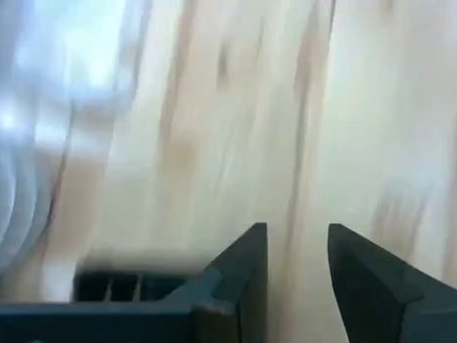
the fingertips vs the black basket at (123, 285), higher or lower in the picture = Higher.
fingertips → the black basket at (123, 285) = 5.4 inches.
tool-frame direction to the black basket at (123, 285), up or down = Down.
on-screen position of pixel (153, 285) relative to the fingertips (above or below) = Below.
